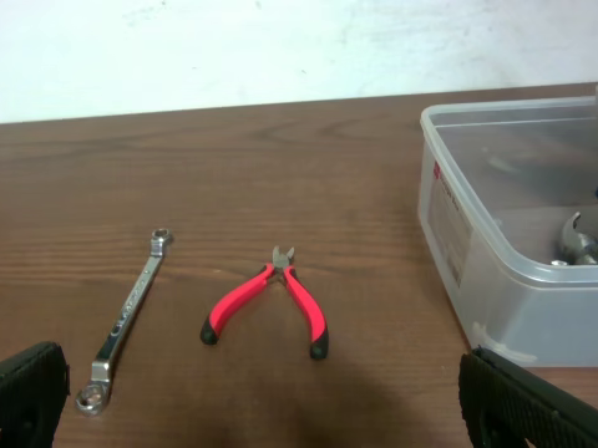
Question: What depth would a depth sensor at the camera report for pixel x=327, y=64?
Answer: 0.569 meters.

Question: What distance is pixel x=218, y=153 from the camera at?
Answer: 0.489 meters.

Question: Using depth, how far is pixel x=181, y=322 from pixel x=267, y=385?
Answer: 0.082 meters.

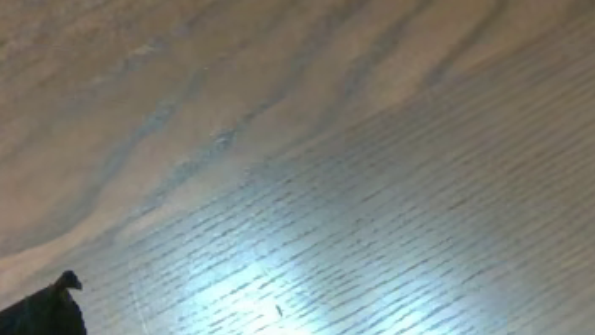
Question: What depth would a depth sensor at the camera report for pixel x=467, y=87?
Answer: 0.218 meters.

Question: What distance is pixel x=371, y=154 from the camera at?
Answer: 0.227 meters.

Question: Using depth, how far is pixel x=293, y=117 from pixel x=371, y=154?
Answer: 0.036 meters.

